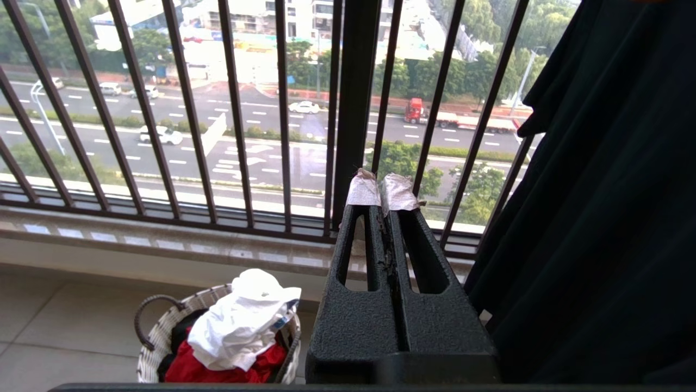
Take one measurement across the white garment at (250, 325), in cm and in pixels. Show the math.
Physical size ≈ 16.3 cm
Edge pixels: (220, 298), (271, 344)
Apparent size = √((271 − 220)² + (344 − 298)²) = 69 px
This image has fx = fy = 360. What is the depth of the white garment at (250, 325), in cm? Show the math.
Distance from the camera = focal length × physical size / apparent size = 360 × 16.3 / 69 = 85.0 cm
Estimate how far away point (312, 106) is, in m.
0.94
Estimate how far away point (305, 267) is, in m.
1.20
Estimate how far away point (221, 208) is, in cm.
123.2
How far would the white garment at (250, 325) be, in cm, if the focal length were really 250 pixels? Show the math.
Distance from the camera = focal length × physical size / apparent size = 250 × 16.3 / 69 = 59.1 cm
